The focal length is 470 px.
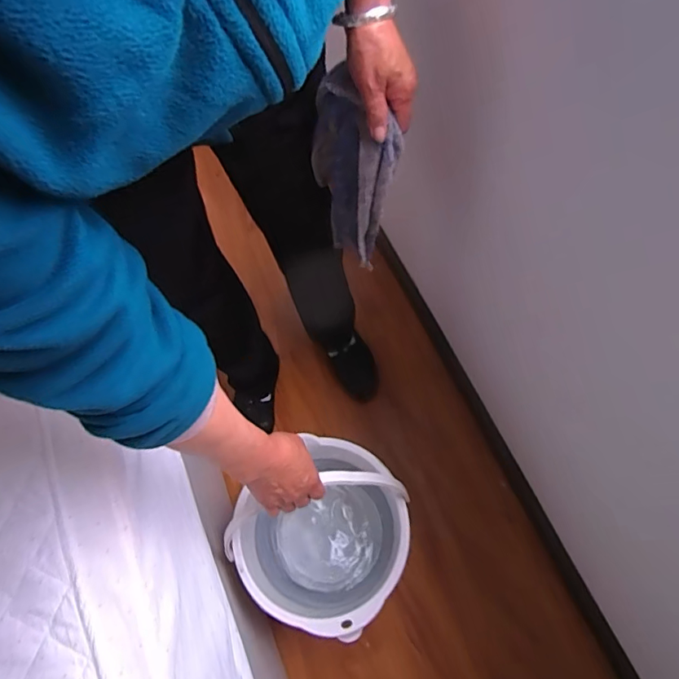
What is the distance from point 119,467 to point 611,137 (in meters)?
0.647

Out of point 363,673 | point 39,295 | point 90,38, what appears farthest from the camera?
point 363,673

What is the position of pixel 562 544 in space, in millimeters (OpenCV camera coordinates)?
(384, 354, 813)

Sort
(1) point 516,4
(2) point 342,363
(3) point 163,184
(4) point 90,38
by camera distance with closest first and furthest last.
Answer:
(4) point 90,38
(1) point 516,4
(3) point 163,184
(2) point 342,363

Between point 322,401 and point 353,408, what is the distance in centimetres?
7.2

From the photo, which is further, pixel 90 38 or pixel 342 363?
pixel 342 363

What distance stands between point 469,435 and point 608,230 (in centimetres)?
57.8

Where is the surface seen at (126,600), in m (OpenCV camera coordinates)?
(-0.222, 0.272, 0.486)

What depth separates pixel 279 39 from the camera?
0.227 m

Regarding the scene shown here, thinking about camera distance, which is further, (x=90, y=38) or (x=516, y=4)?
(x=516, y=4)

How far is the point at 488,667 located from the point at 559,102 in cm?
88.4

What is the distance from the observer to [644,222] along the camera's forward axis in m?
0.484

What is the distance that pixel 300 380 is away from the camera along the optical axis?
107.4 cm

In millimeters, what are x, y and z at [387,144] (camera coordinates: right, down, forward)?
(51, -207, 510)

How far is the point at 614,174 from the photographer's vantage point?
49.9cm

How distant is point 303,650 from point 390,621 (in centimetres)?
16.6

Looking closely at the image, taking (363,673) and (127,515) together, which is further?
(363,673)

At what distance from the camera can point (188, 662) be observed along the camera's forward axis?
51.2cm

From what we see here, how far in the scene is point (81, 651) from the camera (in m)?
0.455

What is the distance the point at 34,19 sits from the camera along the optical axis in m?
0.149

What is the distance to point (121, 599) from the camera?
0.485 metres

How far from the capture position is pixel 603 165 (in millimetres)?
506

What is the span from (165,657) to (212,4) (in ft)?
1.814
